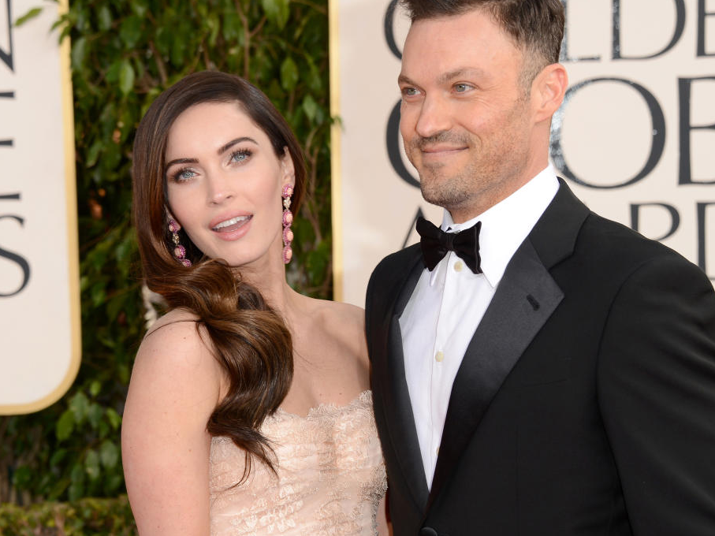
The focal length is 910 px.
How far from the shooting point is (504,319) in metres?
1.72

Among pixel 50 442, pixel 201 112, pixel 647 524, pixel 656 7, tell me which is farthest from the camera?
pixel 50 442

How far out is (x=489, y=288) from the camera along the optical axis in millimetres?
1854

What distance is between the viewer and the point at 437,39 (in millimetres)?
1868

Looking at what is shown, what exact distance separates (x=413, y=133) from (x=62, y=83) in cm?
217

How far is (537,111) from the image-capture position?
6.13ft

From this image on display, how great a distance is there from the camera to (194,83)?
239 cm

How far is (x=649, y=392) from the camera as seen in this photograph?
1.53 metres

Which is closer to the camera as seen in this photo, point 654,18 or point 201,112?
point 201,112

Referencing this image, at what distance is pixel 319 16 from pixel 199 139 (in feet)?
5.33

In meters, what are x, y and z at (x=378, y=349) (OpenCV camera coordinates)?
(0.05, 0.19, 2.14)

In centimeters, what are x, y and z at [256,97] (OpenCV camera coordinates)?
(-27, -46, 248)

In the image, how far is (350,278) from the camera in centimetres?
356

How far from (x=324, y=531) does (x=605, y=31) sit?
221cm

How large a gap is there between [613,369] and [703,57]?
2269 millimetres

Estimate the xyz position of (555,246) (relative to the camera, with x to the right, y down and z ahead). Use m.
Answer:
(0.39, -0.04, 1.76)

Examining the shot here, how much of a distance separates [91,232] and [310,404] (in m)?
1.99

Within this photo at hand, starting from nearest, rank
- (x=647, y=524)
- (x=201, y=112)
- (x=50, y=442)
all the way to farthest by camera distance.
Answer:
1. (x=647, y=524)
2. (x=201, y=112)
3. (x=50, y=442)

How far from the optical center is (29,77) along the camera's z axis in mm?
3596

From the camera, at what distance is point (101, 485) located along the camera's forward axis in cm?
404

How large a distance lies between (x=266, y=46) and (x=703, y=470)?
108 inches

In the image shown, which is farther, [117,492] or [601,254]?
[117,492]
